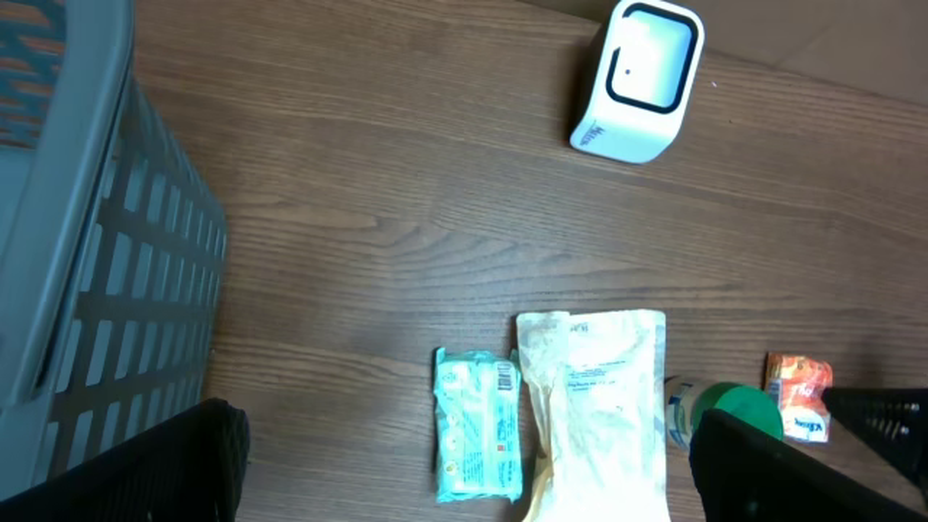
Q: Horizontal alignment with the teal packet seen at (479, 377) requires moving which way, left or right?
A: right
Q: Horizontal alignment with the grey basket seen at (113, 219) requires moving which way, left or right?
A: left
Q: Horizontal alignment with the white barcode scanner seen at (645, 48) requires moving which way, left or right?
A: right
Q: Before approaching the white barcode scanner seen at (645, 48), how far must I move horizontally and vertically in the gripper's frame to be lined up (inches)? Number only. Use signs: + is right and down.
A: (6.2, -2.3)
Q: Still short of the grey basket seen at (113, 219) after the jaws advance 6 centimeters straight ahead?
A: yes
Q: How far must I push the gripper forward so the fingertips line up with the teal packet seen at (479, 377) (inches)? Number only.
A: 9.7
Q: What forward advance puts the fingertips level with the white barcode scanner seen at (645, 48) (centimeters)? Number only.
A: 38.4
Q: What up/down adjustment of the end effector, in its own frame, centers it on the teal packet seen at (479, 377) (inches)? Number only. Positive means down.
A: 7.6
